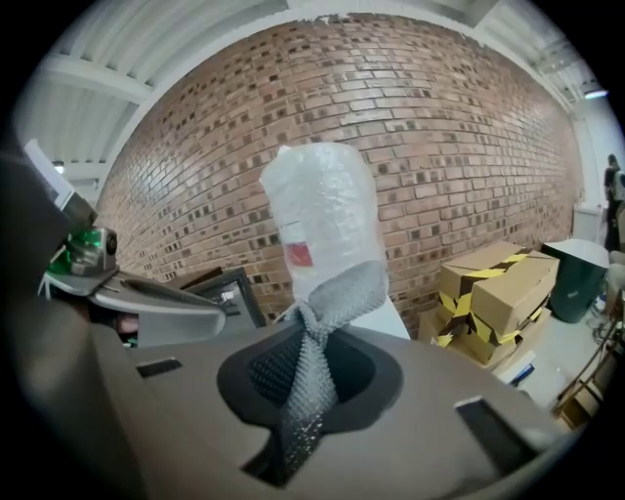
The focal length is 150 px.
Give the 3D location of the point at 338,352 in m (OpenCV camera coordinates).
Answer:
(0.015, 0.061, 0.077)

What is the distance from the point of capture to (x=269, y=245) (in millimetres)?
649

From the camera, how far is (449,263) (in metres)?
0.39

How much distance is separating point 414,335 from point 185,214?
1.50 meters

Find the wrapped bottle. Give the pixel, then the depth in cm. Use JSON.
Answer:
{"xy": [322, 226], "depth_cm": 27.2}

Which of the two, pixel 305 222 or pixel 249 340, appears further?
pixel 305 222

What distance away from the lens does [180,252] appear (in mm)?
739

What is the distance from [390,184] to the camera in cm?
52.6

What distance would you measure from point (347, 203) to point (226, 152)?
26.35 inches

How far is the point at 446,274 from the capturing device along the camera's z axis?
0.38 metres

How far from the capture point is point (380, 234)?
31.1 centimetres

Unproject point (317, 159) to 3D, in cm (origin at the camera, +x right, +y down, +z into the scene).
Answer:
(0.7, -16.1, 24.3)

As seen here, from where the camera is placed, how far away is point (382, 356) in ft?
0.18

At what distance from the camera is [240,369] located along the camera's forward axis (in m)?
0.04

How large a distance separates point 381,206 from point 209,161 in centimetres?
83.1

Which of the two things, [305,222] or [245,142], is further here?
[245,142]

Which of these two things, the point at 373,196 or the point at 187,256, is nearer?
the point at 373,196

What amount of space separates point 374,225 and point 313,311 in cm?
24.5

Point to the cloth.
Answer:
[337, 294]
